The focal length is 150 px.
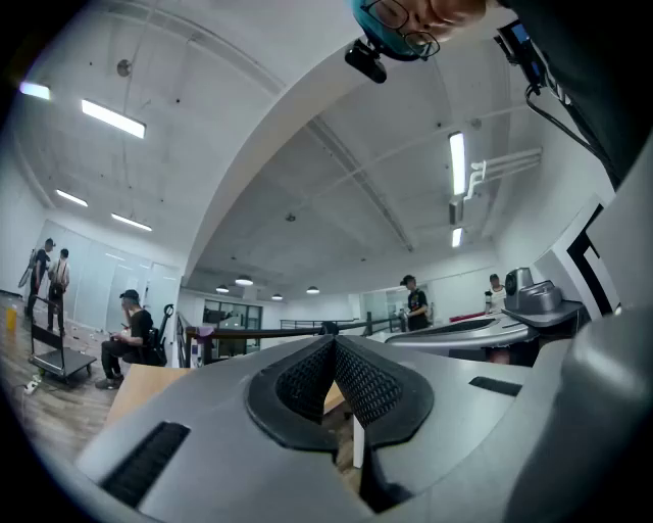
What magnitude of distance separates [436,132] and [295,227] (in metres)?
3.579

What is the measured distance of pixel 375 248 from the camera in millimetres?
5445

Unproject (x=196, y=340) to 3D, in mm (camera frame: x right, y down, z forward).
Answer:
(-1002, 601, 861)

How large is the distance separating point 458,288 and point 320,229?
5.029 meters

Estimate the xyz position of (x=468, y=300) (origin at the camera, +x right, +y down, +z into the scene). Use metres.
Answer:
(4.677, 1.358, 4.060)

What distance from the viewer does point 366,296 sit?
19.516ft

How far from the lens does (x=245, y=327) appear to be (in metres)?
5.646

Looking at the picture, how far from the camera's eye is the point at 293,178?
2.640 metres

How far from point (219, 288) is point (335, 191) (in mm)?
5839

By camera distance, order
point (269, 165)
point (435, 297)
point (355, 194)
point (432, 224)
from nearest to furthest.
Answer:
1. point (269, 165)
2. point (355, 194)
3. point (432, 224)
4. point (435, 297)

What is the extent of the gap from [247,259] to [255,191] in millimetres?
3183

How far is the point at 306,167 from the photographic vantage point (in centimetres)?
243.2

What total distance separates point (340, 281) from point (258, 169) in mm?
5589

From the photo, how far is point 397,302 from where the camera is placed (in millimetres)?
5461

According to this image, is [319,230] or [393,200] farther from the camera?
[319,230]

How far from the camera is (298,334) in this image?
1.616 meters

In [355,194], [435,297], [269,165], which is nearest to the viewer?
[269,165]

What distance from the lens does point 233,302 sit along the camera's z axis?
5.611 metres

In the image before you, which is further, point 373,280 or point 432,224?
point 373,280

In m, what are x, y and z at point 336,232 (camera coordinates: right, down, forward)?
(0.177, -0.808, 4.340)

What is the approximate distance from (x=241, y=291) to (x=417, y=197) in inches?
285.24

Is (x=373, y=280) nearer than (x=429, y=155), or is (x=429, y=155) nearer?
(x=429, y=155)

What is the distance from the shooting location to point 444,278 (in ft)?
15.438
